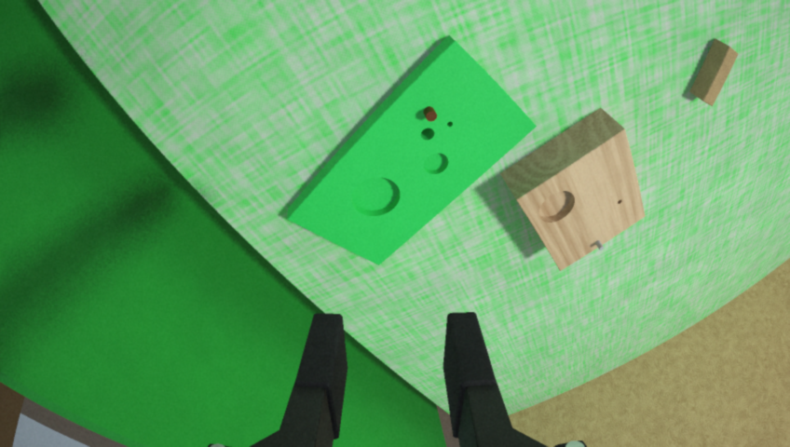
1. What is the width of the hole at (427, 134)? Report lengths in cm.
1.0
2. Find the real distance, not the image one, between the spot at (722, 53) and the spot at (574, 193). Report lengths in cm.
19.7
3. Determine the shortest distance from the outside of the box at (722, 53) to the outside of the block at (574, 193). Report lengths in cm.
9.8
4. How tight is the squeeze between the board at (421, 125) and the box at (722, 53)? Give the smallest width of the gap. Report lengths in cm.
17.5
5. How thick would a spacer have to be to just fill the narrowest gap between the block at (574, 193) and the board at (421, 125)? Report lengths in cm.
2.2
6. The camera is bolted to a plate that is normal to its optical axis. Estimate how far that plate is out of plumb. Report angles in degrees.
47
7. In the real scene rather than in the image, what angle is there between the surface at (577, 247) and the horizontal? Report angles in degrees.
0
